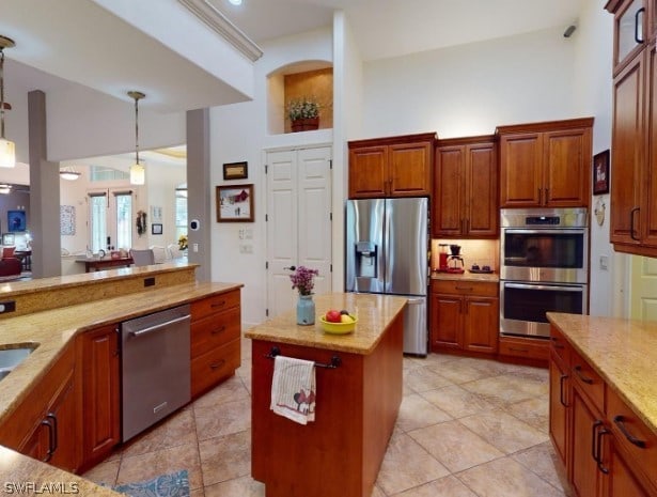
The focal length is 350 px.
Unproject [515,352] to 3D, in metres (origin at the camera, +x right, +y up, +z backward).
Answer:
(1.91, -1.06, -3.60)

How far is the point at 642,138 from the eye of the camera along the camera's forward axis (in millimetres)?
1603

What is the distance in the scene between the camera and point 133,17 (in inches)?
74.3

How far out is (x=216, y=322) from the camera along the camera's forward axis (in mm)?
2973

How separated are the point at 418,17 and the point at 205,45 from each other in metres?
2.58

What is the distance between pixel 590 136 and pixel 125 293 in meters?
4.37

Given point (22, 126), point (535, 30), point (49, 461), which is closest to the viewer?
point (49, 461)

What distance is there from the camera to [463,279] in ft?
12.3

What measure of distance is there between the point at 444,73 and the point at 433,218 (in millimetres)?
1910

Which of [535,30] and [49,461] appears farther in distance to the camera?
[535,30]

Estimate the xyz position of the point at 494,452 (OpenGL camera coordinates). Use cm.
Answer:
(104, -129, -221)

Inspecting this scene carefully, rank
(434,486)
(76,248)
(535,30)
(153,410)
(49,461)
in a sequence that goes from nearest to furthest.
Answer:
(49,461), (434,486), (153,410), (535,30), (76,248)

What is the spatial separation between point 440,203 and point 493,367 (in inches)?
71.6

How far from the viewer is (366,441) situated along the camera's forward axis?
5.37 ft

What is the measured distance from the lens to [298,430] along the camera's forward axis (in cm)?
168

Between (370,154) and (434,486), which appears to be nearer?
(434,486)

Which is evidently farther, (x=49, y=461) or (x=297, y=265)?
(x=297, y=265)

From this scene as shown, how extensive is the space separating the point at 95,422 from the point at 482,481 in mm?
2190

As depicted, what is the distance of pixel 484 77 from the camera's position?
4254 millimetres

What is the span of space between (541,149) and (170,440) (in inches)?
159

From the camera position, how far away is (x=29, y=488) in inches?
27.2

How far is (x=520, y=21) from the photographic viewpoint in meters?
3.90

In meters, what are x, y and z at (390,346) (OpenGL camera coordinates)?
(0.39, -0.61, -2.19)
